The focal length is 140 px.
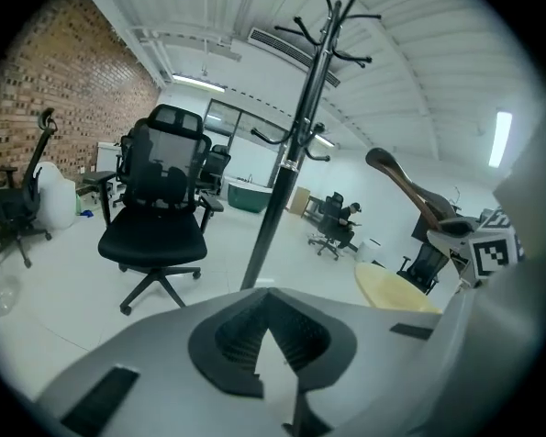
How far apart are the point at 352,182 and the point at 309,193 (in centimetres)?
180.4

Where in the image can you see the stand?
(284, 186)

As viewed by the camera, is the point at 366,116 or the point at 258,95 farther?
the point at 258,95

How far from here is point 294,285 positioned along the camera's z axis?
164.2 centimetres

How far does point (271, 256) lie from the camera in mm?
2098

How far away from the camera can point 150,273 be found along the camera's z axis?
73.2 centimetres

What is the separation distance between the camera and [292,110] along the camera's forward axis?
12.303ft

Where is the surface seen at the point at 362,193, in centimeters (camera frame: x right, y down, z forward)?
(283.5, -79.9, 398.6)

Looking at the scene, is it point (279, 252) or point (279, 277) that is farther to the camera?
point (279, 252)

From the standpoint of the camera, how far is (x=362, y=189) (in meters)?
3.973

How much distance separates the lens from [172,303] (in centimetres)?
78.8

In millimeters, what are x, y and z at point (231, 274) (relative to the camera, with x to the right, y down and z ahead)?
(-441, 610, 1395)

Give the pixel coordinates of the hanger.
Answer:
[404, 179]

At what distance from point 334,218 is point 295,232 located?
109.7cm

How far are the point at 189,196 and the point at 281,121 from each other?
195.78 inches

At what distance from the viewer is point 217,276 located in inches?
50.45

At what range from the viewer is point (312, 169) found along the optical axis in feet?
18.132

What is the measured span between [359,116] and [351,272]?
3.709m

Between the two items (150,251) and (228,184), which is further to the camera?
(228,184)
